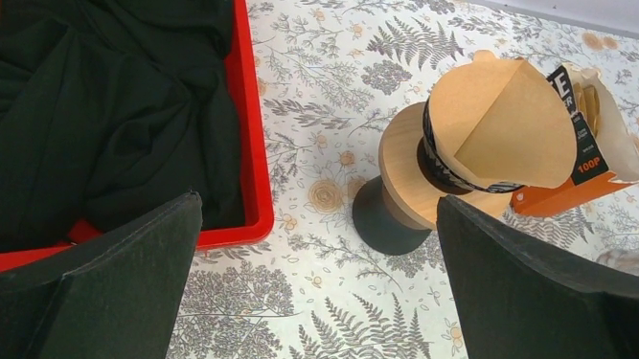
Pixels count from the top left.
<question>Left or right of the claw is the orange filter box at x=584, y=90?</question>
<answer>right</answer>
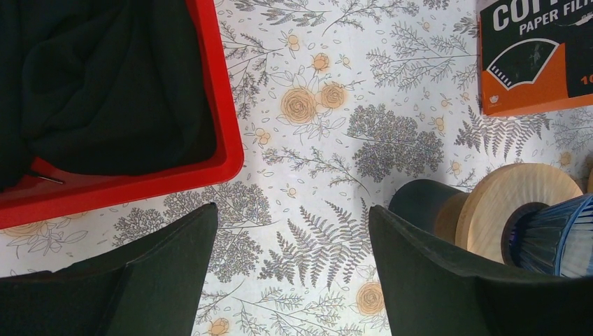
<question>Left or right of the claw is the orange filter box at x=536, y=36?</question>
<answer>right</answer>
